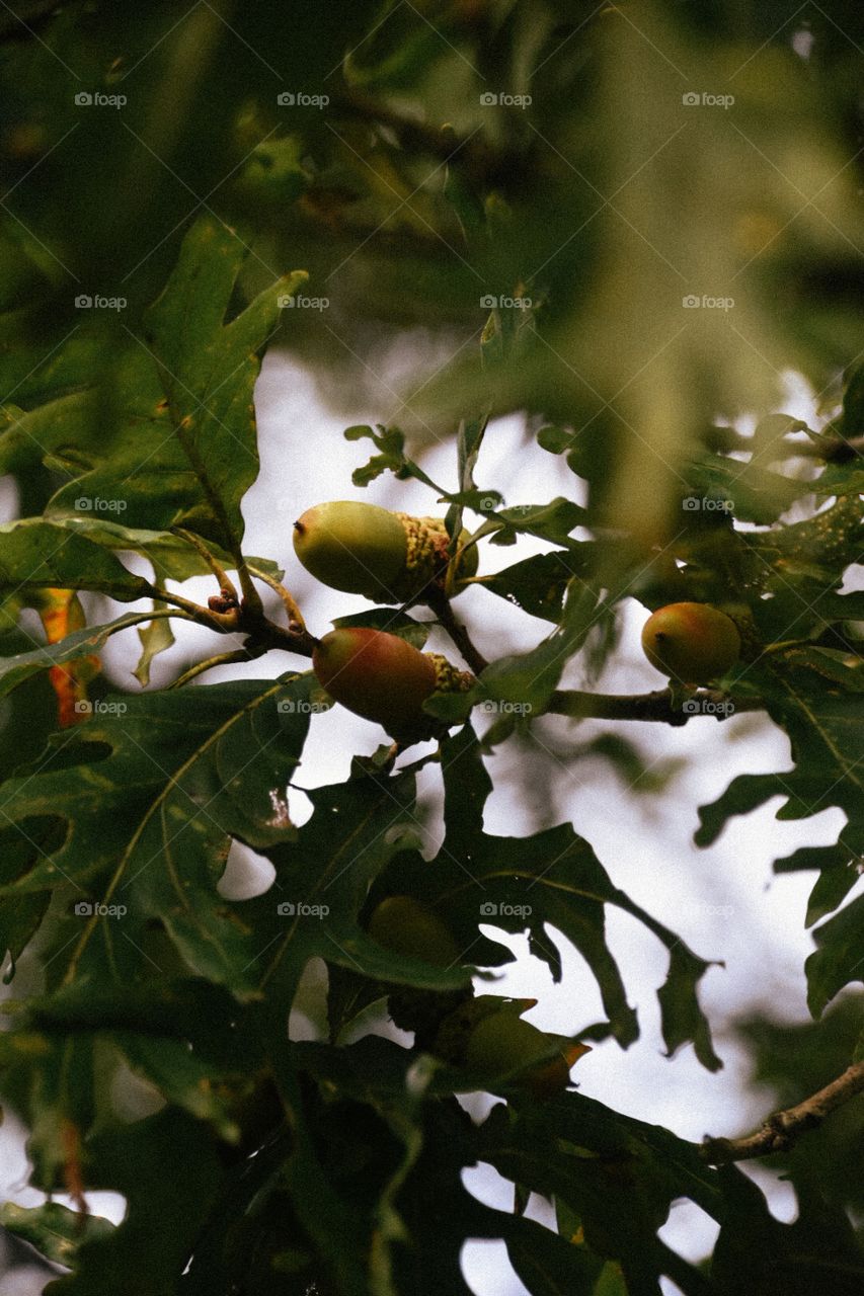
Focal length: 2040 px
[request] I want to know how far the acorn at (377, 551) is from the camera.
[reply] 11.8 in
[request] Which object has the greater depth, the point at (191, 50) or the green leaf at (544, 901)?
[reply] the green leaf at (544, 901)
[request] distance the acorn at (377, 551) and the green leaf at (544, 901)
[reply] 2.2 in
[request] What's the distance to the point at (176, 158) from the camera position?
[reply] 8.8 in
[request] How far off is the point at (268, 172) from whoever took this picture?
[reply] 10.4 in
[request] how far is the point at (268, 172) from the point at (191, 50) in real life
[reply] 1.5 in
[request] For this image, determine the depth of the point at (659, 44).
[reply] 9.8 in
